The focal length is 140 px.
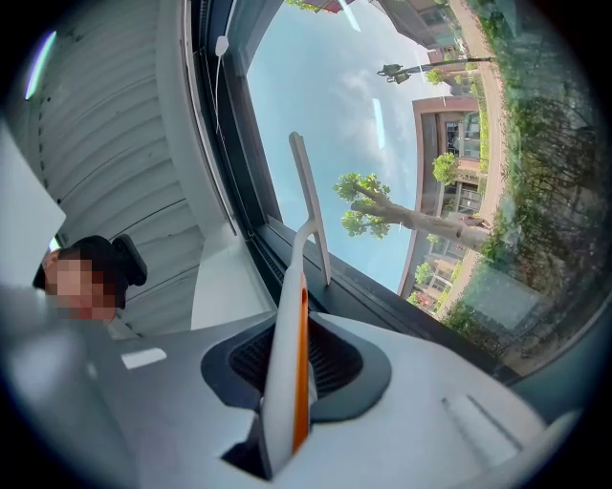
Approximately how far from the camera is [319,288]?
10.09 inches

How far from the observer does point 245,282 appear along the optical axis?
1.424 feet

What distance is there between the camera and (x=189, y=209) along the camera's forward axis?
124.8cm

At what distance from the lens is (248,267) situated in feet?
1.633

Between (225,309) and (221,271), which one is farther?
(221,271)

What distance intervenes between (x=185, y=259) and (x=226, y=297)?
4.822 ft

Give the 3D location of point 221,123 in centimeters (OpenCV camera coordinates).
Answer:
(-26.9, -39.1, 36.4)

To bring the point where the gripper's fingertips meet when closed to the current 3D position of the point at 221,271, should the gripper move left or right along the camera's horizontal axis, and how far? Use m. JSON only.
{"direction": "left", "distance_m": 0.306}

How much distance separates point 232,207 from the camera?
52.7 centimetres

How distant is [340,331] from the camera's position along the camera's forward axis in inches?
2.81

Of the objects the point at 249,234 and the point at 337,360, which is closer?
the point at 337,360

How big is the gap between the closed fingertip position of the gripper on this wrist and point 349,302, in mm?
145

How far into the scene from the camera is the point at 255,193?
0.533 m

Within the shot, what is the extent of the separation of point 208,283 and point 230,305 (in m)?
0.178

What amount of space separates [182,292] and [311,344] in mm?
2093

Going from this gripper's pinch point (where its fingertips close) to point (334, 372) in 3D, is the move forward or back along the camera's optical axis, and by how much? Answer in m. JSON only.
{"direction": "back", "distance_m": 0.038}

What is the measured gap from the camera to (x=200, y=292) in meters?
0.424

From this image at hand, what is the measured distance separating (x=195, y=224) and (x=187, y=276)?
645mm

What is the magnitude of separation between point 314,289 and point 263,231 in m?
0.359

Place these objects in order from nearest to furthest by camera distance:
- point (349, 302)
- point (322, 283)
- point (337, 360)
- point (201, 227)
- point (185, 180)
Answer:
point (337, 360) → point (349, 302) → point (322, 283) → point (185, 180) → point (201, 227)

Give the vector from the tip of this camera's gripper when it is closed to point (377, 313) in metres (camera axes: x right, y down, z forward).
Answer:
(0.117, 0.055, 0.079)

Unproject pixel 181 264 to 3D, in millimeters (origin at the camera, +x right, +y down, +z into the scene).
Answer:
(-1383, 266, 1358)

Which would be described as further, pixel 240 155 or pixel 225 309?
pixel 240 155

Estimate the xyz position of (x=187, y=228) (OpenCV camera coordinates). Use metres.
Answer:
(-1.213, -0.129, 1.298)

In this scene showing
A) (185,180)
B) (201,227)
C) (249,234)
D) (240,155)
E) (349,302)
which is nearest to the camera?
(349,302)

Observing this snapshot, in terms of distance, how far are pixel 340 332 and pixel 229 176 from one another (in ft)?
1.835

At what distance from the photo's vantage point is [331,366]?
0.072 metres
